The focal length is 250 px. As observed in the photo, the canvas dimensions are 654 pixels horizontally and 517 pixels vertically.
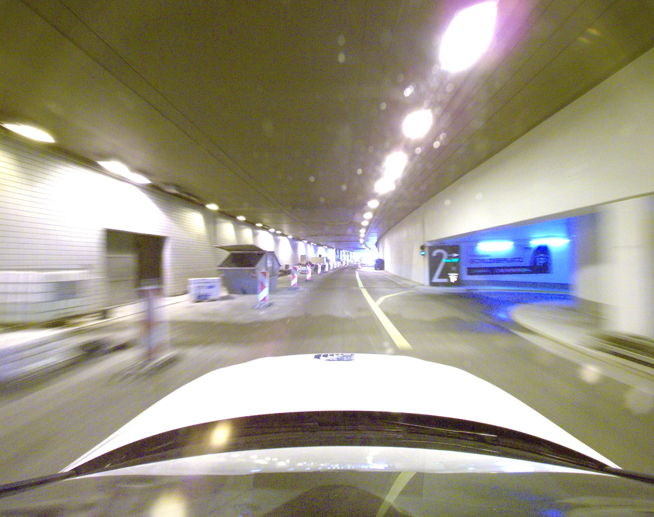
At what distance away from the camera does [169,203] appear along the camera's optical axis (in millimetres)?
10780

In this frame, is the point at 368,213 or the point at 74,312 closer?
the point at 74,312

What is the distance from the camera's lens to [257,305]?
8.24 m

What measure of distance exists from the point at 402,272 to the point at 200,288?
14.3 meters

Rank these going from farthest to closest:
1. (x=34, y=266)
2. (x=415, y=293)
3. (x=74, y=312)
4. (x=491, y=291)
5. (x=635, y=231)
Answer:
(x=491, y=291), (x=415, y=293), (x=34, y=266), (x=74, y=312), (x=635, y=231)

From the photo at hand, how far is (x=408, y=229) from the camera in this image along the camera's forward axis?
55.8 ft

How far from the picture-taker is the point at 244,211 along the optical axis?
49.4 feet

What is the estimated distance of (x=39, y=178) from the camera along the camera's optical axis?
20.2 feet

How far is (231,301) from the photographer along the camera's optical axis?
950 centimetres

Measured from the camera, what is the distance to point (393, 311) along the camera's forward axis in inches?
289

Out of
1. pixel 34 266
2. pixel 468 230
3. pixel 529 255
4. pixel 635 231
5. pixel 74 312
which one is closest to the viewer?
pixel 635 231

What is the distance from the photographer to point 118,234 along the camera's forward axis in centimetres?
853

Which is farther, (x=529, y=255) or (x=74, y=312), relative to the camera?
(x=529, y=255)

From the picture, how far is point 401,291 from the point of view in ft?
38.3

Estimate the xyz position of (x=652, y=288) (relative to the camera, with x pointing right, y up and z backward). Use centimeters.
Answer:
(475, -44, -356)

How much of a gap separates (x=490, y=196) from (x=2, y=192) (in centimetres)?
1198

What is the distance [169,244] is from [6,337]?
7.93 m

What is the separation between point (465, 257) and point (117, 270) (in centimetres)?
1495

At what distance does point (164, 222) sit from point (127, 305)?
3.58m

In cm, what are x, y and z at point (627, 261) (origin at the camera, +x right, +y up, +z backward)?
(468, -5, -380)

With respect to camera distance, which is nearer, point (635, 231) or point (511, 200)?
point (635, 231)

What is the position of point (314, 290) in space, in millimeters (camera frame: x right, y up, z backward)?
(-579, -1573, -12312)

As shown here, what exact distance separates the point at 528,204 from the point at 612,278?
238 centimetres
